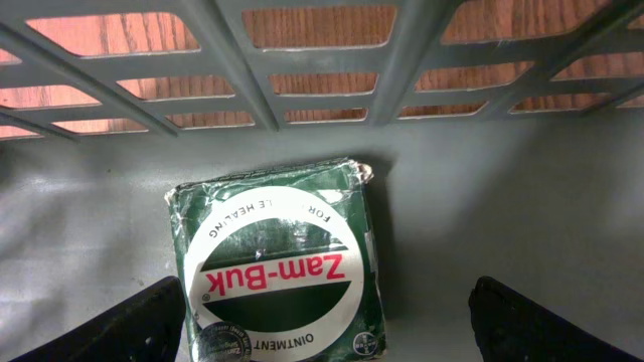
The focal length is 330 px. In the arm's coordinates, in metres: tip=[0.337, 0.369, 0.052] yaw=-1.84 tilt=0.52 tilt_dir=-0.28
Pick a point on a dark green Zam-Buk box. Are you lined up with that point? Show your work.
Dark green Zam-Buk box: at (278, 265)
Going straight down, the gripper lands at: (321, 291)
Gap right in the picture ≈ -0.014 m
Gap up in the picture ≈ 0.008 m
Picture right, in the arm's axes = (cos(yaw), sin(yaw)) = (cos(-1.84), sin(-1.84)) = (-0.266, -0.964)
Picture up, in the arm's axes = (-sin(yaw), cos(yaw)) = (0.964, -0.266)
Move = gap right × picture right + gap up × picture up = -0.014 × (-0.266, -0.964) + 0.008 × (0.964, -0.266) = (0.011, 0.011) m
Target = tip + move = (0.337, 0.369) + (0.011, 0.011) = (0.348, 0.380) m
Distance to move = √(0.011² + 0.011²) = 0.016 m
Lined up (within 0.02 m)? 0.016 < 0.02, so yes
